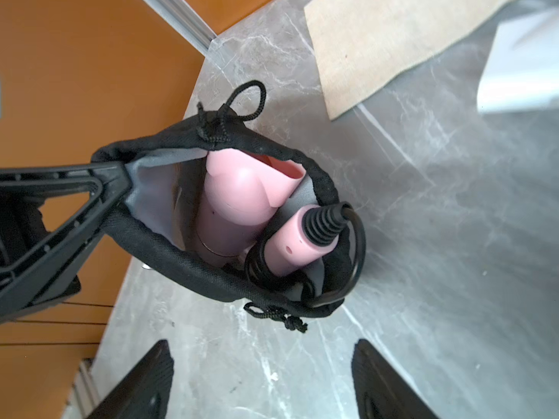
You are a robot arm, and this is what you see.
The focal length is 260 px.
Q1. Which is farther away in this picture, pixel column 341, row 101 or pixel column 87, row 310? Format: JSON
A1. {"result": "pixel column 87, row 310"}

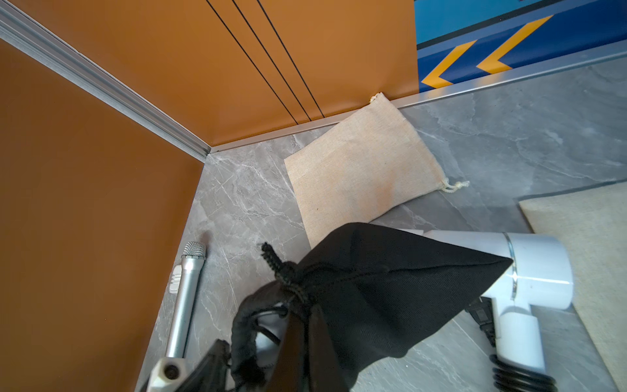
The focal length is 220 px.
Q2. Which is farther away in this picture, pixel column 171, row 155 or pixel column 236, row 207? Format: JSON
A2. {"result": "pixel column 171, row 155"}

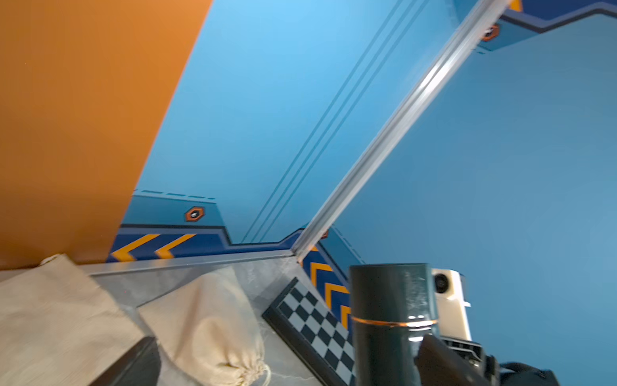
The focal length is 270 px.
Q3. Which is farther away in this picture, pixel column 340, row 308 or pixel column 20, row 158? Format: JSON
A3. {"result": "pixel column 340, row 308"}

